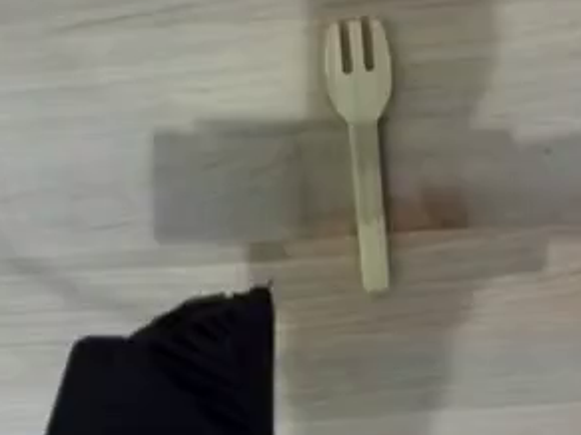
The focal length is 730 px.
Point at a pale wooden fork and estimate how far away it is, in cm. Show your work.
Location: (358, 56)
Edge pixels: (355, 21), (375, 291)
Size in the image = √((375 - 355)² + (291 - 21)²) = 271 px
Real size ≈ 11.1 cm
Distance = focal length · real size / size in the image = 730 · 11.1 / 271 = 29.9 cm
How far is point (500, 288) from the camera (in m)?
0.32
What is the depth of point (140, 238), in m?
0.30
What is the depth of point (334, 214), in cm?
30.4
